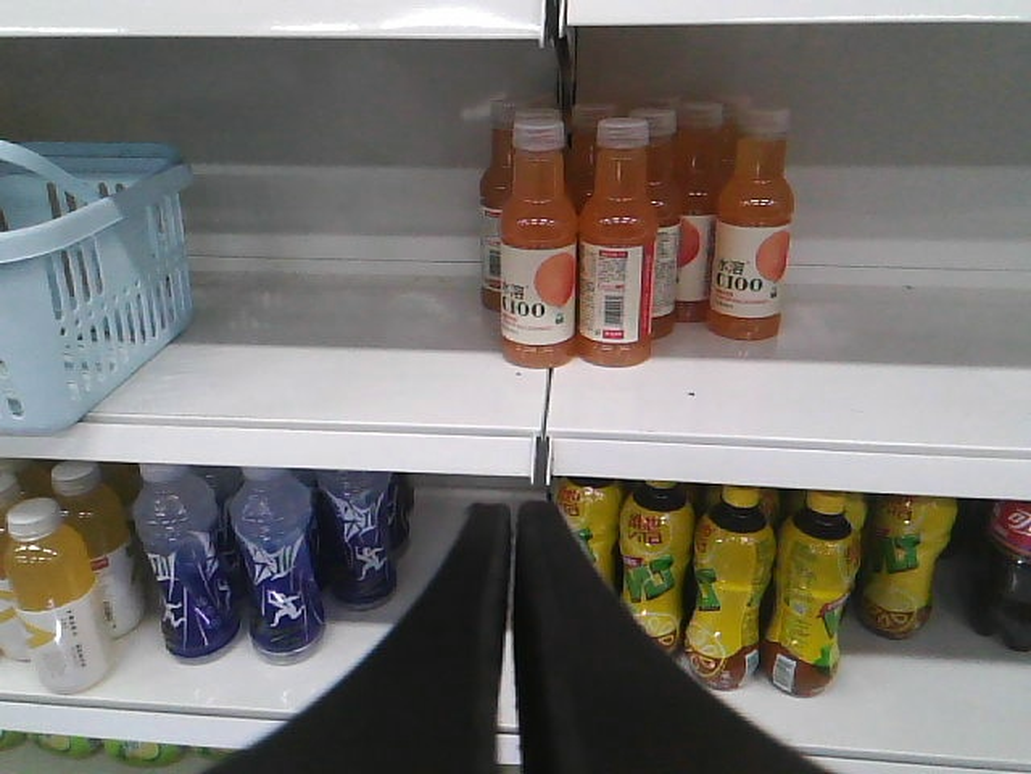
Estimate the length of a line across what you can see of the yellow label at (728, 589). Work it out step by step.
Actual span ≈ 5.2 cm
Edges: (699, 585), (761, 595)
Span in pixels = √((761 - 699)² + (595 - 585)²) = 63 px
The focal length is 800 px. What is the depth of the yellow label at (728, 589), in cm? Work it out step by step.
Depth = focal length × actual span / span in pixels = 800 × 5.2 / 63 = 66.0 cm
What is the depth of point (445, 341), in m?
0.726
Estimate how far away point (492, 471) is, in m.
0.579
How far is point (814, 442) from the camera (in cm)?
55.7
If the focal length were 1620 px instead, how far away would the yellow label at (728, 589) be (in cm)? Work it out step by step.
Depth = focal length × actual span / span in pixels = 1620 × 5.2 / 63 = 133.7 cm
